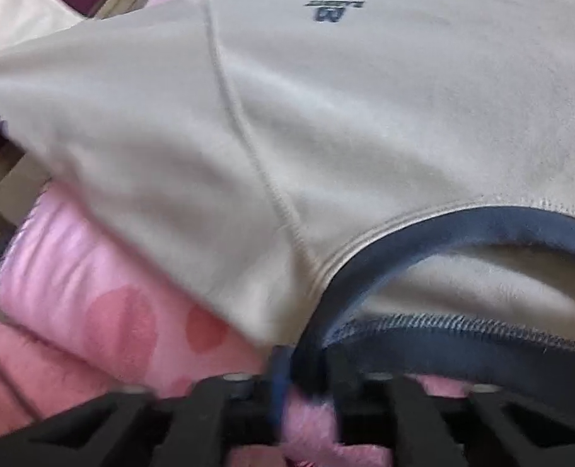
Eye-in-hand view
Please determine whether the cream sweatshirt located at (429, 62) is closer to the camera than the navy collar located at (524, 224). Answer yes or no.
No
Please report the distance between the lens and point (369, 416).
~9.1 centimeters
am i right that point (179, 377) is further from camera than the pink blanket located at (82, 314)
Answer yes or no.
No
Is point (250, 41) at less than 10 centimeters from the camera? Answer yes or no.
No
What distance separates point (560, 190) from the camera?
~16.1 centimeters
Compared with point (266, 326), is point (507, 436) closer to the camera? Answer yes or no.
Yes
Tell me the distance from the viewpoint to point (410, 65).
~21.4 centimeters
how far is it the cream sweatshirt located at (429, 62) to point (179, 377)
~18.4 centimeters
